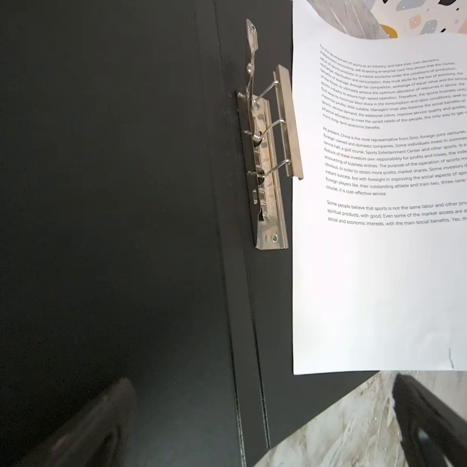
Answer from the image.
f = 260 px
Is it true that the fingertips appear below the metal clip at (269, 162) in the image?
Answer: Yes.
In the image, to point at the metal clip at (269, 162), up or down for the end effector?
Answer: Up, as the camera sees it.
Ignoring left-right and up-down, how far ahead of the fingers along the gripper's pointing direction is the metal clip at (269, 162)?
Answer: Approx. 4.5 inches.
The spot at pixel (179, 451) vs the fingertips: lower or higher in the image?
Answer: The spot at pixel (179, 451) is lower in the image.
